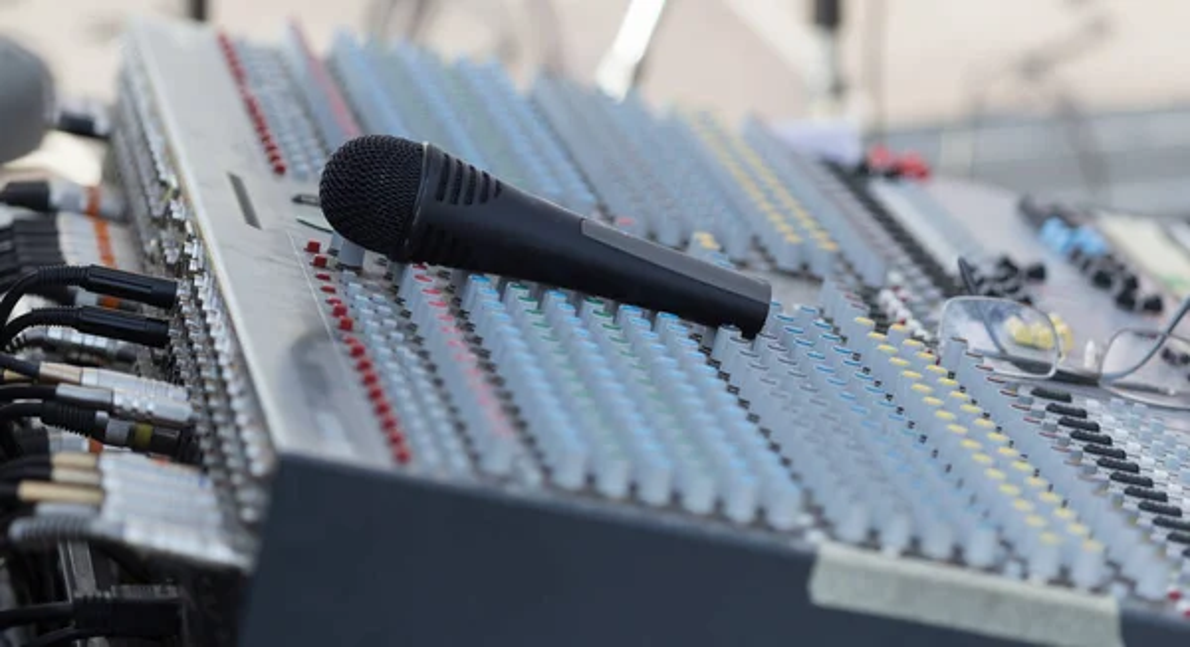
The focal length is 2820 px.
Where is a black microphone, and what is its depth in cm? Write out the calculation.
Position in the image: (518, 235)
Edges: (324, 175), (768, 310)
Size in pixels = sqrt((768 - 324)^2 + (310 - 175)^2) = 464 px
True size ≈ 18.2 cm
Depth = focal length * true size / size in pixels = 2820 * 18.2 / 464 = 110.6 cm
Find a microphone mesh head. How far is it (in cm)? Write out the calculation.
Position in the image: (373, 191)
Edges: (361, 245), (383, 135)
Size in pixels = sqrt((383 - 361)^2 + (245 - 135)^2) = 112 px
True size ≈ 4.3 cm
Depth = focal length * true size / size in pixels = 2820 * 4.3 / 112 = 108.3 cm
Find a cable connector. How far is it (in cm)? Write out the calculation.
Position in the image: (127, 405)
Edges: (54, 391), (193, 415)
Size in pixels = sqrt((193 - 54)^2 + (415 - 391)^2) = 141 px
True size ≈ 5.3 cm
Depth = focal length * true size / size in pixels = 2820 * 5.3 / 141 = 106.0 cm
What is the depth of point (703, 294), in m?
1.13
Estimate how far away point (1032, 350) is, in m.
1.24
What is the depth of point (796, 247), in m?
1.33
